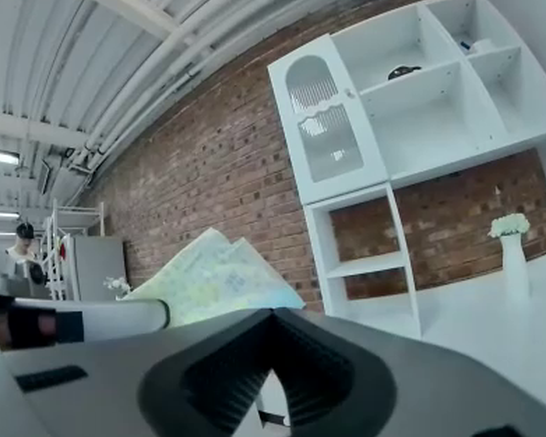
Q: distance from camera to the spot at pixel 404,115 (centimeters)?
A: 76.5 cm
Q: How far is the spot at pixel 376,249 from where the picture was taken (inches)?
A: 35.3 in
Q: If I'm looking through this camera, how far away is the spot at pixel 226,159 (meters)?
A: 1.340 m
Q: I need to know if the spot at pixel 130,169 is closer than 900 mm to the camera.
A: No
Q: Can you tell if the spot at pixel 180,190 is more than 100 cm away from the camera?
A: Yes
